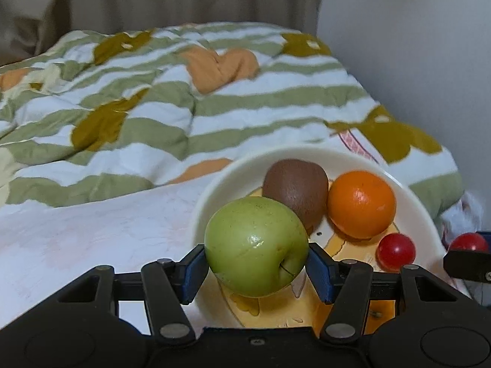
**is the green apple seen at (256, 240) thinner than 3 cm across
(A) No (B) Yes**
A

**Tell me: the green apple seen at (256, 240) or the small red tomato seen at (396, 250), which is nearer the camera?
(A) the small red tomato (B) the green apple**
B

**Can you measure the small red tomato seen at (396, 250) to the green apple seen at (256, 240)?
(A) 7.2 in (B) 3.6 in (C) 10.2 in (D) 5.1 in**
D

